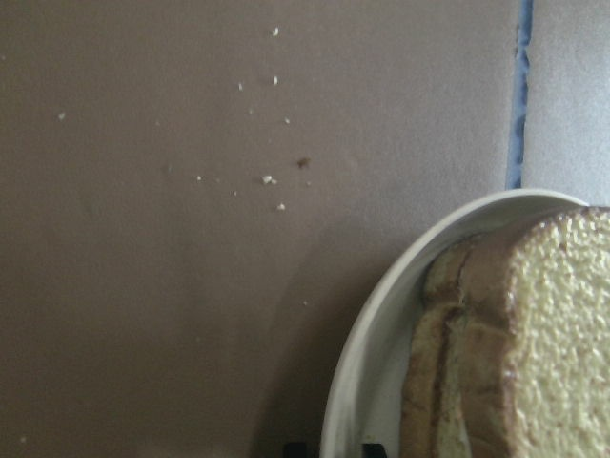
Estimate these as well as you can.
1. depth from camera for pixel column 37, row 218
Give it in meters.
0.129 meters
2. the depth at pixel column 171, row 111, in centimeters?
14.7 centimeters
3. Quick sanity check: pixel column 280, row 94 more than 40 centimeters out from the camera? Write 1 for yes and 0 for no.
0
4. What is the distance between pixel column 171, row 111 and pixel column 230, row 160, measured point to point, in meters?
0.025 meters
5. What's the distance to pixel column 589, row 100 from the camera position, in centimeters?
24.2 centimeters
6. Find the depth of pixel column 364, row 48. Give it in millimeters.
182 millimeters
